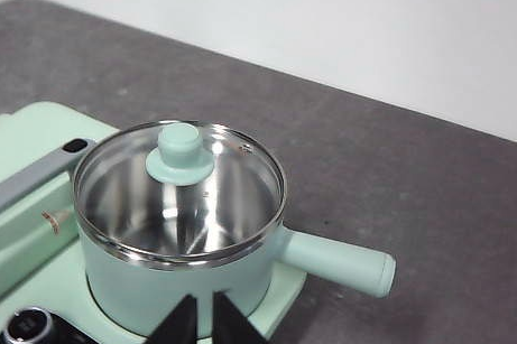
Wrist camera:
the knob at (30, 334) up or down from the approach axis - Down
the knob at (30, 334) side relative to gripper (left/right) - Left
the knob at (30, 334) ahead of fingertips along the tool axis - 19 centimeters
